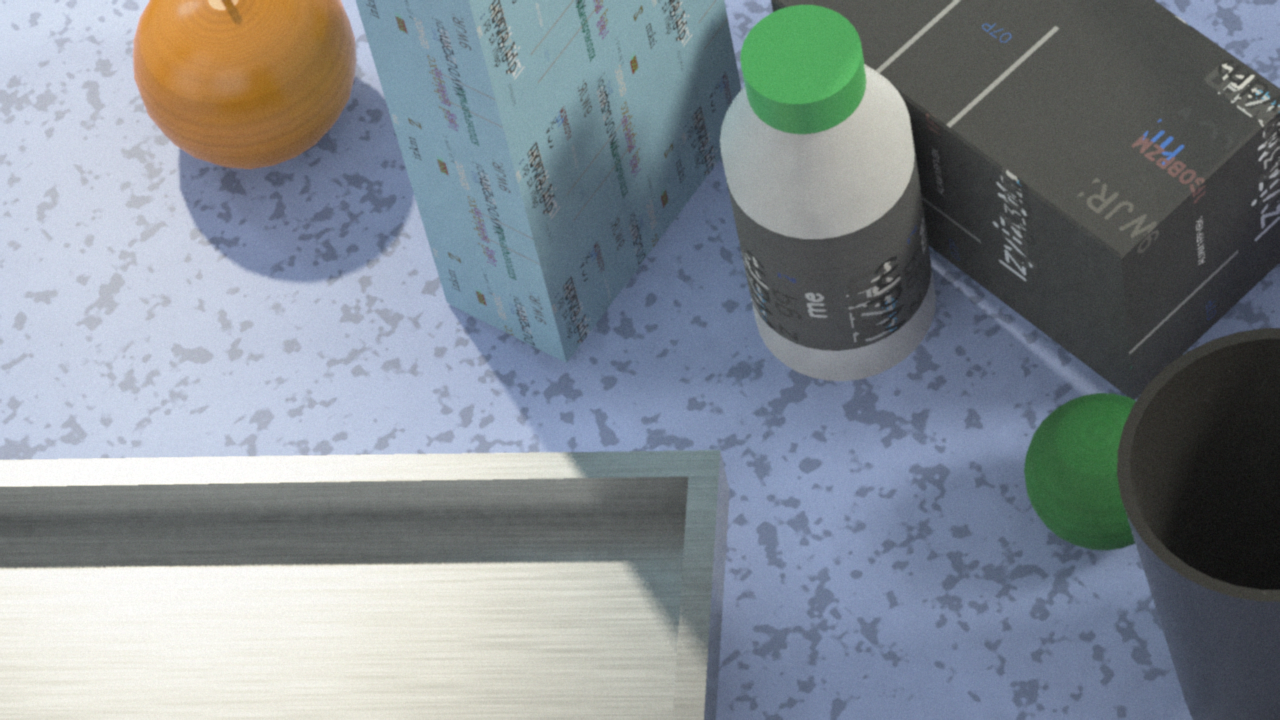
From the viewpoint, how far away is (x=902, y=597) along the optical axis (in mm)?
1257

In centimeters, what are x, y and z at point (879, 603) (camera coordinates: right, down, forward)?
(6.1, 6.2, 125.7)

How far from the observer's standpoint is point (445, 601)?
1.271 meters

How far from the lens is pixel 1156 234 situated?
1.229 metres

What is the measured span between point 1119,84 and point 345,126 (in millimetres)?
231

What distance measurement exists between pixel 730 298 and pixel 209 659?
6.68 inches

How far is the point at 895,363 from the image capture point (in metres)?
1.294

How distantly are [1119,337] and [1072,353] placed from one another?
3.3 cm

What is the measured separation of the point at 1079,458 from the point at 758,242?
0.099 meters

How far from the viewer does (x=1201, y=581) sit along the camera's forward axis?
1129mm

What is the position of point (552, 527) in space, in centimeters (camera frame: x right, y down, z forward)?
(-2.3, 4.3, 127.9)

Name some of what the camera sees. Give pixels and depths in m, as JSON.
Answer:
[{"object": "ball", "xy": [1080, 472], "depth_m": 1.228}]

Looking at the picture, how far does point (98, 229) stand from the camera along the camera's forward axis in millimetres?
1352

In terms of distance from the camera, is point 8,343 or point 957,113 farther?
point 8,343

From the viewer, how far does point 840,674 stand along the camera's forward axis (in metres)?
1.248

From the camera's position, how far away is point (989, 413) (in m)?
1.283
